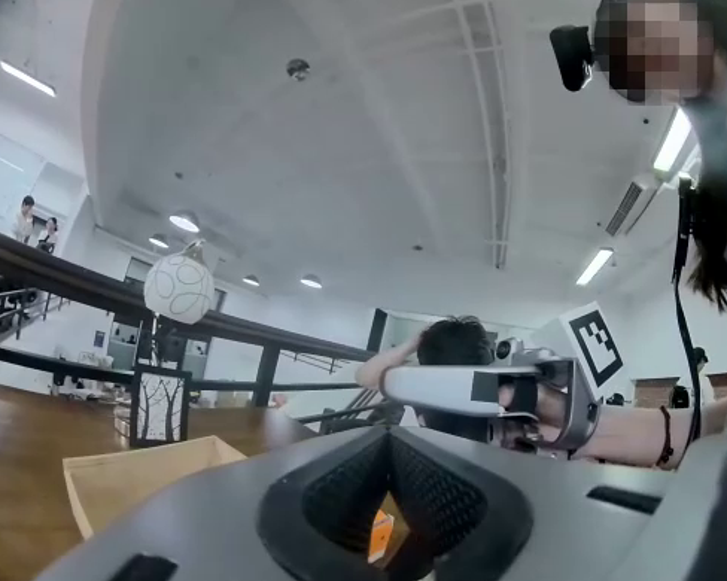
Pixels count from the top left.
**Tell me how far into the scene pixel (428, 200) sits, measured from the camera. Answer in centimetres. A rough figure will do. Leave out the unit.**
335

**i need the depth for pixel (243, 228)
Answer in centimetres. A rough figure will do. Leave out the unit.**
520

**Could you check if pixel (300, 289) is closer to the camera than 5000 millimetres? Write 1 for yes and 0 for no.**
0

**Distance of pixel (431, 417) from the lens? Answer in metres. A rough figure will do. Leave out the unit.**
0.14

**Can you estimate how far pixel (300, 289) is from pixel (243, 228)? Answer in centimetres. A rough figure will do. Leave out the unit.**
225

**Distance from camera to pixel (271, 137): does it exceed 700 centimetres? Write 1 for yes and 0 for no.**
0

